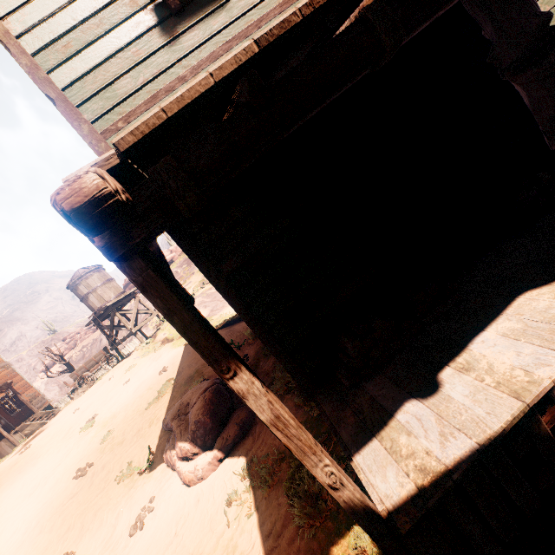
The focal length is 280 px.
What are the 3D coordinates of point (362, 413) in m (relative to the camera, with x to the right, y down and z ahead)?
(0.88, 1.40, 2.87)

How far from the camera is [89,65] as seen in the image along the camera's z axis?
3.07 m

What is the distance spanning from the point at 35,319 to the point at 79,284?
228 feet

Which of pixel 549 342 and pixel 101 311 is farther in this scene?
pixel 101 311

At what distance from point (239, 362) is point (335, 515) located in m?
2.83

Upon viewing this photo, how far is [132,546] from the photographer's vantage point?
5.46 m

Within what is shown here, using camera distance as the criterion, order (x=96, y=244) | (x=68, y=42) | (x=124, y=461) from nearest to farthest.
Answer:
(x=96, y=244) < (x=68, y=42) < (x=124, y=461)

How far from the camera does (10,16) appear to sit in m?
2.93

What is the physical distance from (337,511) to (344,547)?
37cm

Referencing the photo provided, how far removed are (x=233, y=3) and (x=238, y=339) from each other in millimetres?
10906

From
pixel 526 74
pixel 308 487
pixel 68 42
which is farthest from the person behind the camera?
pixel 308 487

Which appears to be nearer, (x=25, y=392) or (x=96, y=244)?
(x=96, y=244)

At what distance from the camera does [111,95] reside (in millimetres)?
3135

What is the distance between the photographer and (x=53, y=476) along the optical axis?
9.95m

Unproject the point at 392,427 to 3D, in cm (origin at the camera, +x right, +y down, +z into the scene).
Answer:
(103, 135, 250)

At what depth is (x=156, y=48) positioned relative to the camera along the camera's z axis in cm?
318

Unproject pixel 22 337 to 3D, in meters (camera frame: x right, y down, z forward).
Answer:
(-59.16, 14.01, 64.50)

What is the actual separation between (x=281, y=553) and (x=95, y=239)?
13.3 feet

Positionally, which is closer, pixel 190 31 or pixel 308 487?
pixel 190 31

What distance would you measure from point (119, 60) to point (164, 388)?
433 inches

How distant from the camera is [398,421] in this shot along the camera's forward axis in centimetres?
250

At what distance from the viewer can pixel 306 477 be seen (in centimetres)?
379

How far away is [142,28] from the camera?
314 cm
